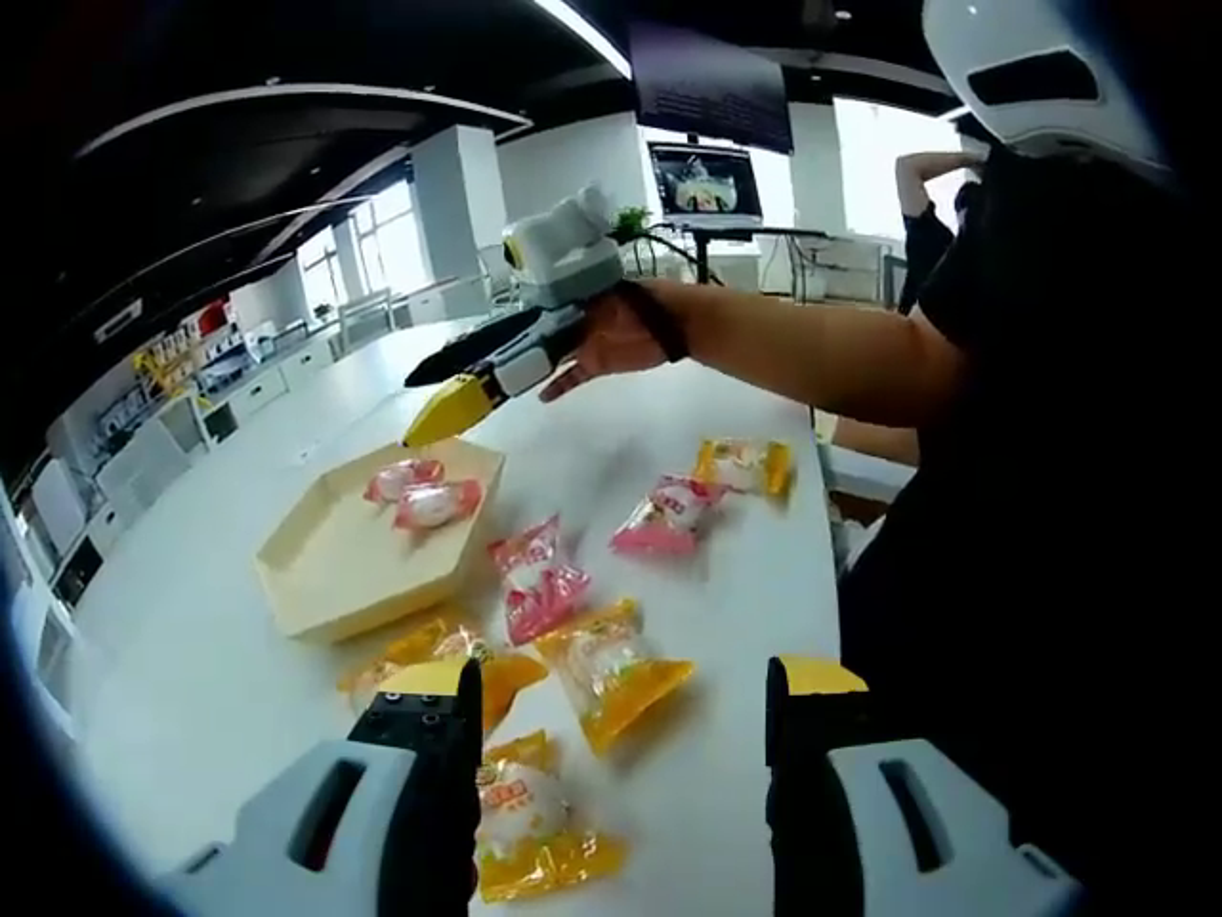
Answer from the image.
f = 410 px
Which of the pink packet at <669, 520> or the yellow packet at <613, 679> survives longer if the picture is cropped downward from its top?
the yellow packet

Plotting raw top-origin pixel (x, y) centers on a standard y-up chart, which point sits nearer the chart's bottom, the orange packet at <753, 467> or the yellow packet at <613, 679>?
the orange packet

